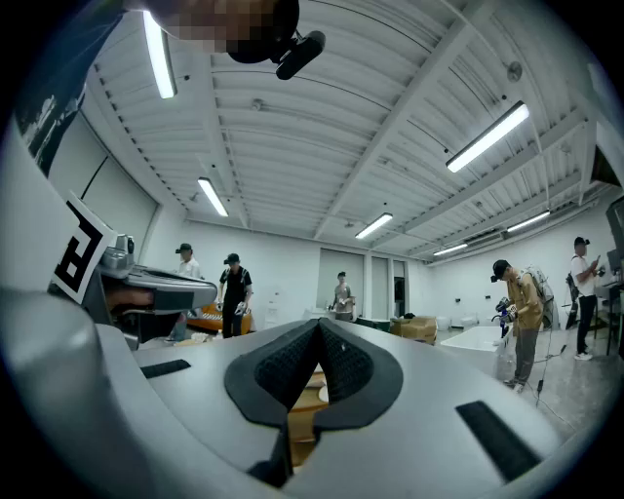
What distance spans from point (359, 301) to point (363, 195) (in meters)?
3.10

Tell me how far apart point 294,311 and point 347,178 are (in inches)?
125.55

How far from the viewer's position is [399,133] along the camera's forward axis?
1.27m

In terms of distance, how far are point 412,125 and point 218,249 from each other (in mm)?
4510

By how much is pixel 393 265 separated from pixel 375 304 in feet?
4.88

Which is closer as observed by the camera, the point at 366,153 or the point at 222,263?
the point at 366,153

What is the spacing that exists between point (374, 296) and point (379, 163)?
3.86 m

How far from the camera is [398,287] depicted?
473.2 cm

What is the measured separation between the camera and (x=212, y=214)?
348.5 centimetres

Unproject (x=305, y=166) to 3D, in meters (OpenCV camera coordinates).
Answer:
(-0.206, -1.199, 1.937)

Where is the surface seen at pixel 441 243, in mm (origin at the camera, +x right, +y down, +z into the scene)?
(3544, -208, 3628)

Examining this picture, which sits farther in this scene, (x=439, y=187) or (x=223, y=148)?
(x=439, y=187)

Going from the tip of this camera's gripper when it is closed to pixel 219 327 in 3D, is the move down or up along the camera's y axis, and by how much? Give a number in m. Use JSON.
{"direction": "down", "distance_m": 1.541}

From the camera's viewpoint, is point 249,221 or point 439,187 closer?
point 439,187

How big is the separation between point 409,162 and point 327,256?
3173 mm

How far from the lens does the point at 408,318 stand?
382.7 cm

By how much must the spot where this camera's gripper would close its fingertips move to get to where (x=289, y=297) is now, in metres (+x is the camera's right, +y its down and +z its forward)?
(-0.780, 1.157, 3.508)

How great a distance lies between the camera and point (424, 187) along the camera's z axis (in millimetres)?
1972

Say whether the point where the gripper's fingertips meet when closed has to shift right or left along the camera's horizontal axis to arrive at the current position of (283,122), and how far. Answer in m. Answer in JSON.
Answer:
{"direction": "left", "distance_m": 0.400}

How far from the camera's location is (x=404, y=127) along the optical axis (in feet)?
3.90

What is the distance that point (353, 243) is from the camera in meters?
4.33

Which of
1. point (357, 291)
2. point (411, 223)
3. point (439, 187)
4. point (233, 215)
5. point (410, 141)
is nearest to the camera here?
point (410, 141)

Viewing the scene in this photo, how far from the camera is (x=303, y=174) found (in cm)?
210.5

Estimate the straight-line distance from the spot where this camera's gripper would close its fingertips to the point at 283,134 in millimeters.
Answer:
2002

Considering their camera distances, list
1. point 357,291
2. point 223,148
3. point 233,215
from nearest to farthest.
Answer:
point 223,148 → point 233,215 → point 357,291

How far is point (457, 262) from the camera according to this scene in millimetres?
3850

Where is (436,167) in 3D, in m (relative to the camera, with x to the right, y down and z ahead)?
(1.598, -1.146, 1.565)
